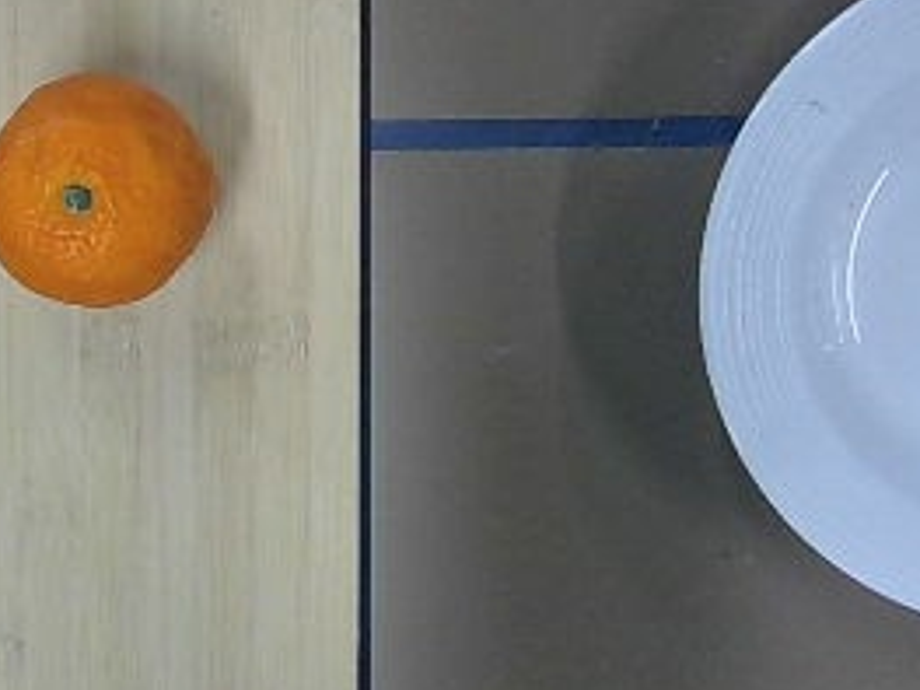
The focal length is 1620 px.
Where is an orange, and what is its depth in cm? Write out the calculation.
Pixel: (96, 183)
Edge pixels: (11, 274), (174, 110)
Apparent span = √((174 − 11)² + (274 − 110)²) = 231 px
True span ≈ 7.0 cm
Distance = focal length × true span / apparent span = 1620 × 7.0 / 231 = 49.1 cm
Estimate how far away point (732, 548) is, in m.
0.56
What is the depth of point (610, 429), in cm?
55.8
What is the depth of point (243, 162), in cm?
54.2
